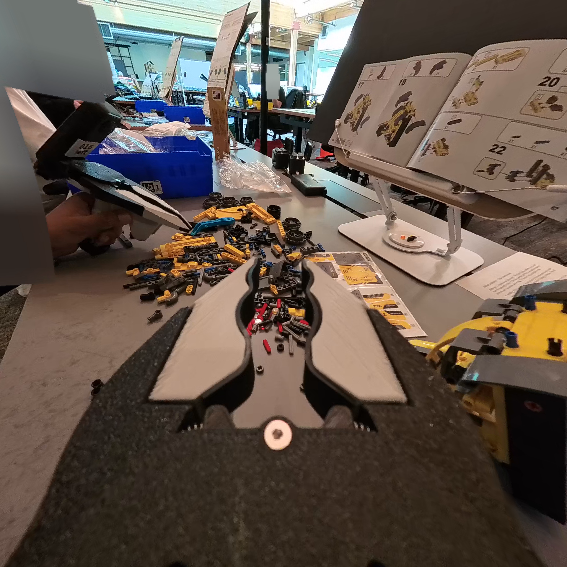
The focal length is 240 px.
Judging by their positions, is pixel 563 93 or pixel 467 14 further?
pixel 467 14

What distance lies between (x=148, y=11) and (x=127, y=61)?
38.11 inches

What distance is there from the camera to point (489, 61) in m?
0.247

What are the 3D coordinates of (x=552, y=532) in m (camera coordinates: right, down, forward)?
(0.174, 0.162, 0.154)

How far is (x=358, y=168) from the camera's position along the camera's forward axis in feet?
1.294

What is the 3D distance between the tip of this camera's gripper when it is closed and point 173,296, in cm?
20.5

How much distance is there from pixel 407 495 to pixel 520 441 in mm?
173

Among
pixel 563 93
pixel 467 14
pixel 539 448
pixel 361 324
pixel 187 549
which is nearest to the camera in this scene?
pixel 187 549

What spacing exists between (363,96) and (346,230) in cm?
22.1

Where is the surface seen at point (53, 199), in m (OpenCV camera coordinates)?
(-0.685, -0.251, 0.710)

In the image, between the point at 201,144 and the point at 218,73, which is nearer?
the point at 201,144

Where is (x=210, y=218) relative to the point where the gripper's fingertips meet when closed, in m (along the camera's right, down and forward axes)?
(-0.151, -0.120, 0.336)

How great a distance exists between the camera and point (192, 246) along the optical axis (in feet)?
1.290

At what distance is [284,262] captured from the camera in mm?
352

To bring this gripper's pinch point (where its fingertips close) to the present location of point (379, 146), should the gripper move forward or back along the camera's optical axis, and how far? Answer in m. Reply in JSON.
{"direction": "forward", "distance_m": 0.201}

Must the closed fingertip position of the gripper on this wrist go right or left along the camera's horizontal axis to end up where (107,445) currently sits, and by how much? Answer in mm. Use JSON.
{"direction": "left", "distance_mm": 39}

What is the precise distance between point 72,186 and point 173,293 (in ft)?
1.334

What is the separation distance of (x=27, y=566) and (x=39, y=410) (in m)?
0.232

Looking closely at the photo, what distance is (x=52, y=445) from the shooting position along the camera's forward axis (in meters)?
0.178

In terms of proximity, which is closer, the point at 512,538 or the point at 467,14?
the point at 512,538

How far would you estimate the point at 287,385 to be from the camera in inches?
8.84

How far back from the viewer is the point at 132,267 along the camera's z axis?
0.346 m

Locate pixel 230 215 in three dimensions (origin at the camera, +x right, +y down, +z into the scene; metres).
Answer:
(-0.112, -0.143, 0.501)

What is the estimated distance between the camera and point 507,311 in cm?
16.9

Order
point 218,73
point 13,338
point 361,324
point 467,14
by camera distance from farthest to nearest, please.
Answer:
point 218,73, point 467,14, point 13,338, point 361,324

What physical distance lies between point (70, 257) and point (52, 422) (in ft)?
0.897

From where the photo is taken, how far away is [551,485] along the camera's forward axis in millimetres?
144
